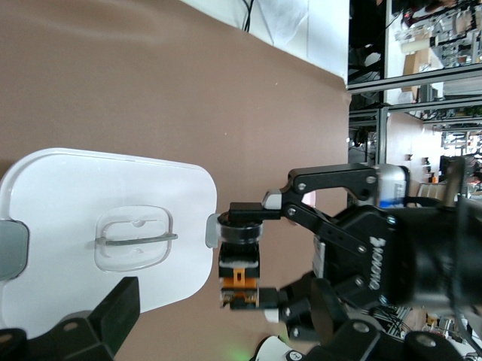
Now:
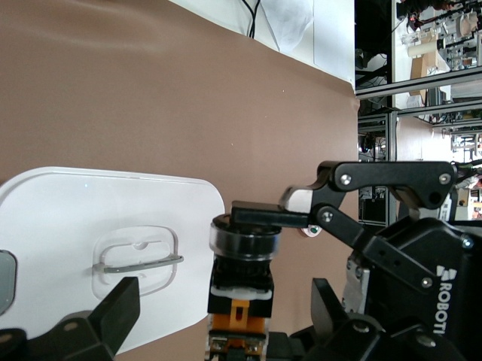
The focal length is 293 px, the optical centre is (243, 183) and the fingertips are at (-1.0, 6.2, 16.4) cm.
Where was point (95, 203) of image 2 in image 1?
[97, 182]
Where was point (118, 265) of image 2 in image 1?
[118, 240]
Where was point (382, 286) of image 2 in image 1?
[334, 253]
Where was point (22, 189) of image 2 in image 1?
[32, 168]
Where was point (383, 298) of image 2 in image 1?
[335, 261]
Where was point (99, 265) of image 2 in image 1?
[100, 239]
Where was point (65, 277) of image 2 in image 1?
[71, 248]
